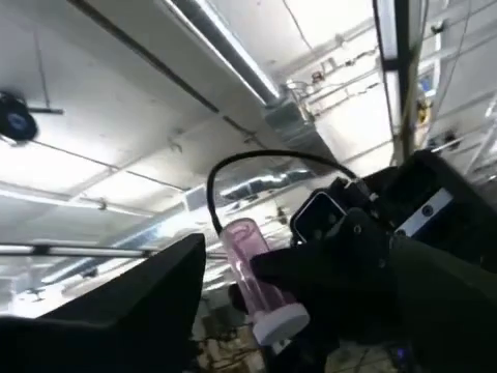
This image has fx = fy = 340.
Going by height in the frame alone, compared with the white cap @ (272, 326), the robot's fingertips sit higher.
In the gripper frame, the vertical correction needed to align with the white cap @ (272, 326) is 5 centimetres down.
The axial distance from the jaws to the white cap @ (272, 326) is 2 centimetres.
